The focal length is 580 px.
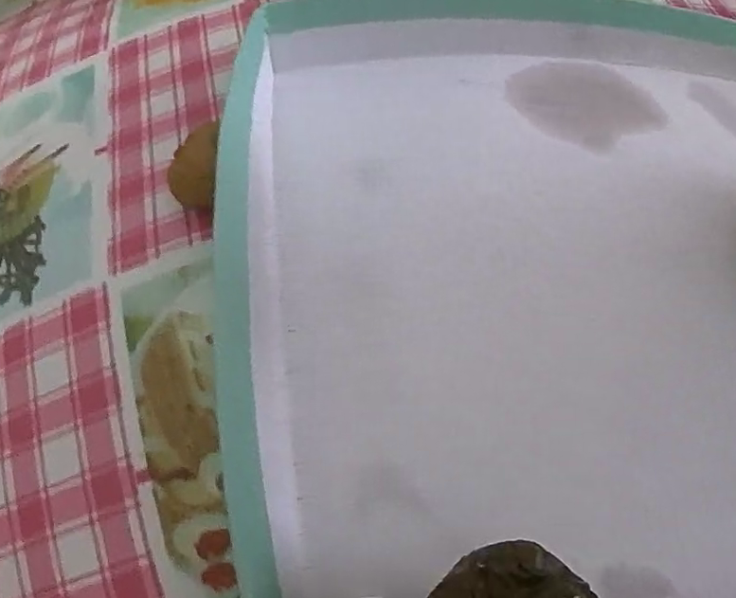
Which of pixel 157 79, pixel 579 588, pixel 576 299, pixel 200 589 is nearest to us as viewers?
pixel 579 588

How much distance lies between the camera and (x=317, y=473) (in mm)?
130

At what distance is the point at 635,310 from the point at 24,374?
0.18 meters

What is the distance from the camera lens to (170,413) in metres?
0.14

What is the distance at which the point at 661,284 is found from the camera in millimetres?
153

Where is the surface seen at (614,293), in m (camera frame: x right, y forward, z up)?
(0.067, 0.152, 0.004)

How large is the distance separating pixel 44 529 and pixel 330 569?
0.264ft

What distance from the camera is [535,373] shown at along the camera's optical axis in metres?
0.14

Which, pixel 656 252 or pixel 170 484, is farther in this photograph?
pixel 656 252

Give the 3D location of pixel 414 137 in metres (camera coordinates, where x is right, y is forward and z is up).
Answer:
(0.013, 0.182, 0.052)

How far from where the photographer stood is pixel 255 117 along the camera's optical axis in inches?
6.52

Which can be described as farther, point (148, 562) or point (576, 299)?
point (576, 299)

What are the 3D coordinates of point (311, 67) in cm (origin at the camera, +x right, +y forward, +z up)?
(-2.3, 19.9, 8.4)

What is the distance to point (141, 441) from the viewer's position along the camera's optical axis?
140mm

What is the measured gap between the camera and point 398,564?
119 millimetres

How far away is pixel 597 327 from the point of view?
0.15 meters

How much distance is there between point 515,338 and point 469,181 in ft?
0.18

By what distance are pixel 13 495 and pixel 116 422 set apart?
39 mm

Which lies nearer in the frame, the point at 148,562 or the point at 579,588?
the point at 579,588

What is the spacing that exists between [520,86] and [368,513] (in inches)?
6.03

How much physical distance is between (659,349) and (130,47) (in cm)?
23.3

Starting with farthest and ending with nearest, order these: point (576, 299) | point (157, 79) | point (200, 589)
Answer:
point (157, 79) → point (576, 299) → point (200, 589)

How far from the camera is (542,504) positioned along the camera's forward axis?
124mm
